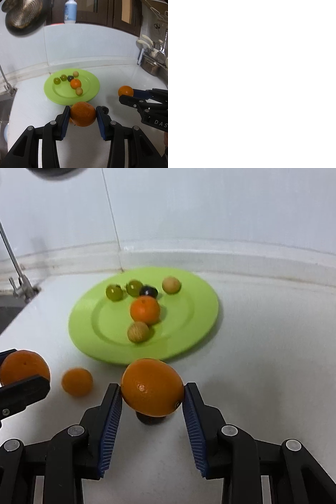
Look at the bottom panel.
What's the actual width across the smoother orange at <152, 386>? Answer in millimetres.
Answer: 31 millimetres or so.
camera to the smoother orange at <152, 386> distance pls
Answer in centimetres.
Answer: About 10.7 centimetres from the camera.
